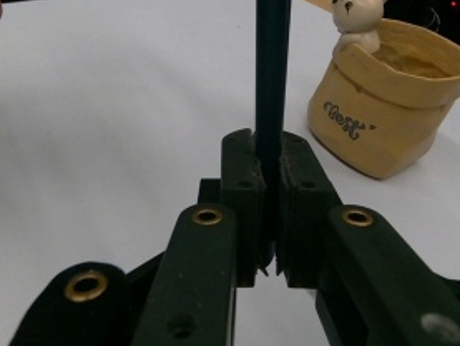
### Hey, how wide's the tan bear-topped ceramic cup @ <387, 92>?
73 millimeters

